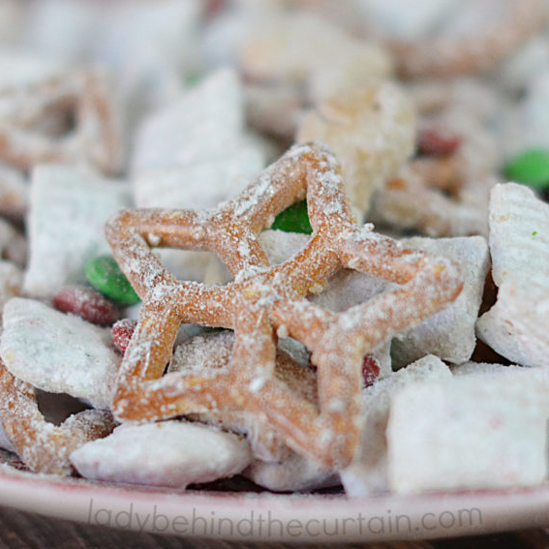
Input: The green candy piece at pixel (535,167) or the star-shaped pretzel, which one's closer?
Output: The star-shaped pretzel.
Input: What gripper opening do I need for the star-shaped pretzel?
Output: 3.9 centimeters.
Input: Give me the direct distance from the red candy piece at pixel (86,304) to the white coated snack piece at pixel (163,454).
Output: 3.2 centimeters.
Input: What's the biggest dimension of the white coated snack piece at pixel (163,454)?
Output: 2.1 centimeters.
